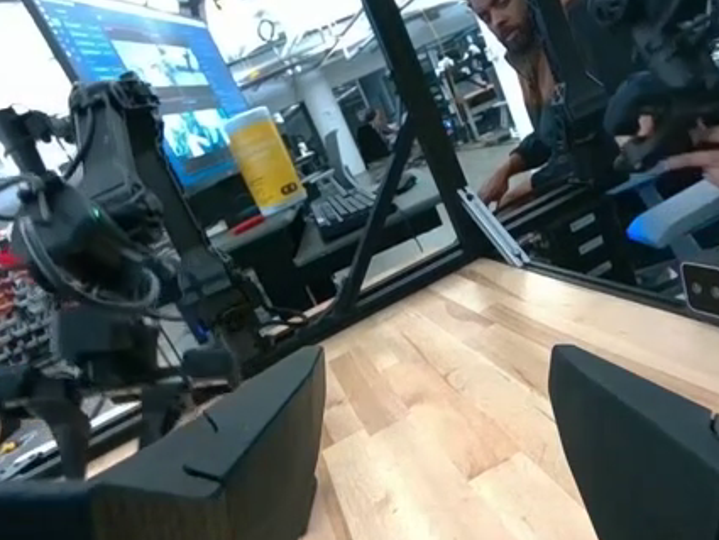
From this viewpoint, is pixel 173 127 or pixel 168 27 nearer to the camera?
pixel 173 127

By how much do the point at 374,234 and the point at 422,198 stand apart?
349 millimetres

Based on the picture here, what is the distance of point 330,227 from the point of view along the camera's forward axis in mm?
1104

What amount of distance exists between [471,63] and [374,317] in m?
3.77

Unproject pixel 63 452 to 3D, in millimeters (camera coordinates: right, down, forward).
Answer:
(-220, 136, 418)

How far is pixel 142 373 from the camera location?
43.8 cm

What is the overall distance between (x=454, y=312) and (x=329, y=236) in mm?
492

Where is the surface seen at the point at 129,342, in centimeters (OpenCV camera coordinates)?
(-17.2, 5.5, 42.0)

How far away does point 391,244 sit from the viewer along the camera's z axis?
1092 millimetres

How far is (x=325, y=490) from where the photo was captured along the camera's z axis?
0.44 m

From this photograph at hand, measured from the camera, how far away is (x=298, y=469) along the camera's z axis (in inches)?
3.38

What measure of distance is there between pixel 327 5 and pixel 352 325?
396.7 centimetres

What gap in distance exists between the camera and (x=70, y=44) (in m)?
0.95

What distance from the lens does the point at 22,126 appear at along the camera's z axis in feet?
3.29

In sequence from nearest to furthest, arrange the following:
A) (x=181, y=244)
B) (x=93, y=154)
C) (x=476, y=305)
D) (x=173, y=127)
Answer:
(x=93, y=154) → (x=476, y=305) → (x=181, y=244) → (x=173, y=127)

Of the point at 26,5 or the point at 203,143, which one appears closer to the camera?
the point at 26,5

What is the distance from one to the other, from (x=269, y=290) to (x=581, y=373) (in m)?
1.06

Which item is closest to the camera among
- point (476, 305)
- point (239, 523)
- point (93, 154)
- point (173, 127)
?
point (239, 523)

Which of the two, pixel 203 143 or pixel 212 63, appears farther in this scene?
pixel 212 63

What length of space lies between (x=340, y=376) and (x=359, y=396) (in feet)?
0.24

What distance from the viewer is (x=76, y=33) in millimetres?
982

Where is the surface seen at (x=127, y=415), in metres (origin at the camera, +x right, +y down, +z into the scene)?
(-0.327, 0.206, 0.792)

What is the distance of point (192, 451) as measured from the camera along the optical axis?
0.07 meters
